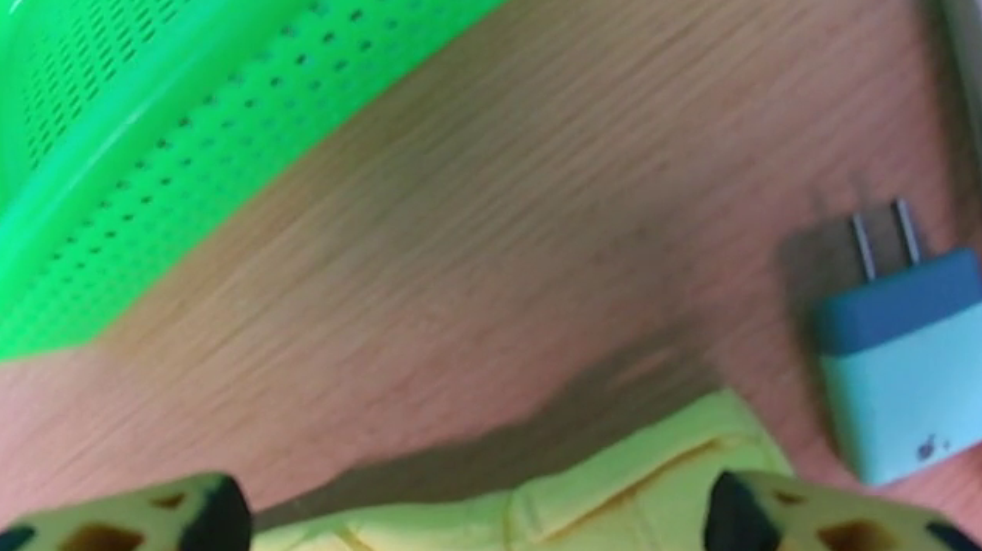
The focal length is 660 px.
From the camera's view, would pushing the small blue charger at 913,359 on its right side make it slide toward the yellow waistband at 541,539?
yes
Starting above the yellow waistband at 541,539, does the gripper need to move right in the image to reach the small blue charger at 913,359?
yes
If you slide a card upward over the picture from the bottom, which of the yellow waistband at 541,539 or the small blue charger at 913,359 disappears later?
the small blue charger
